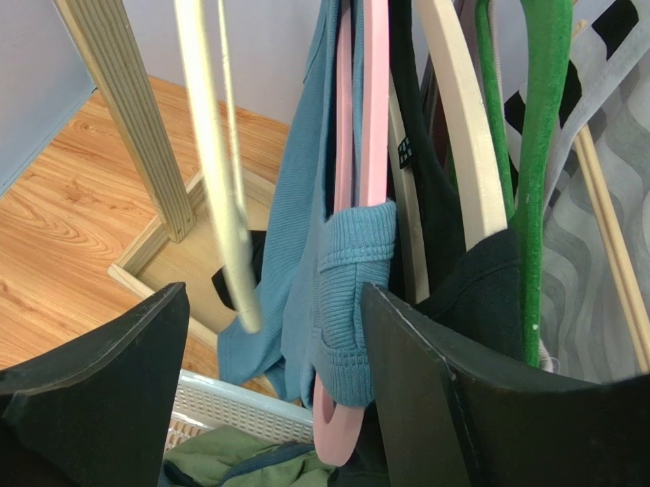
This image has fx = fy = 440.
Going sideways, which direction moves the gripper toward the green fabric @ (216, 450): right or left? left
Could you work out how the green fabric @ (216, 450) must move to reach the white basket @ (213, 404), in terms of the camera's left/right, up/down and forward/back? 0.1 inches left, 2.2 inches up and 0.2 inches back
